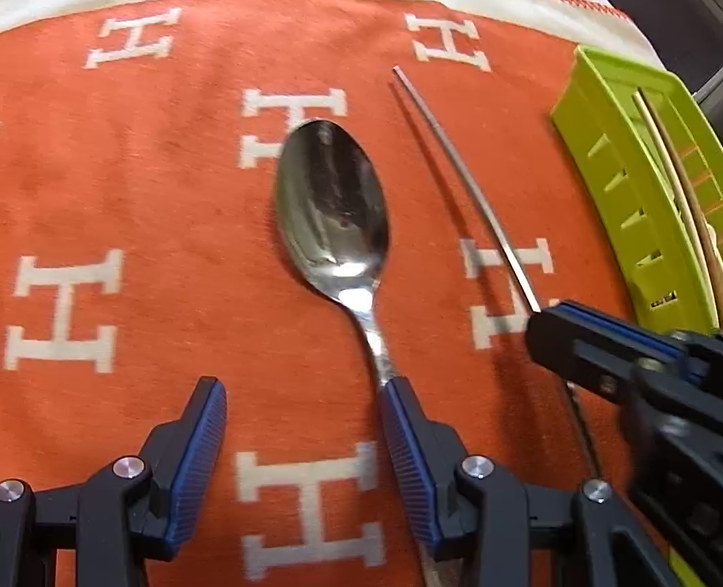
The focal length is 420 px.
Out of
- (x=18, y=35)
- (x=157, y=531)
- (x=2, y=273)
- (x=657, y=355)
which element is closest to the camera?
(x=157, y=531)

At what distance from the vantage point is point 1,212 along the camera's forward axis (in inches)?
4.99

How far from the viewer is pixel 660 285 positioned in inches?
6.29

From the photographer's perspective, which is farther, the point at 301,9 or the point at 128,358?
the point at 301,9

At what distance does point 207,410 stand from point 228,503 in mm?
38

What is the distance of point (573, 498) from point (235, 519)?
99 mm

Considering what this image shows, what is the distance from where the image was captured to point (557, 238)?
0.590 feet

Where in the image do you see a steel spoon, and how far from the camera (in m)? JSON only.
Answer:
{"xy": [334, 206], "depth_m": 0.138}

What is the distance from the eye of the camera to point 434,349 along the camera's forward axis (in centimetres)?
15.0

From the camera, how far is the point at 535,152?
19.5cm

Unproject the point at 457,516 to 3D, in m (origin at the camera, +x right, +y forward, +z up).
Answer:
(0.020, 0.073, -0.043)

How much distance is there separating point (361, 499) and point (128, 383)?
0.09 m

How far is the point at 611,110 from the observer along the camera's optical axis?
0.16 meters

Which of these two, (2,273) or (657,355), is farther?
(2,273)

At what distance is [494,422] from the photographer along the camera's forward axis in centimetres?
14.7

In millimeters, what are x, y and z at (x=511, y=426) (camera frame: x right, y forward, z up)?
(57, 147, -50)

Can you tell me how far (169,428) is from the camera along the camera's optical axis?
9.6cm
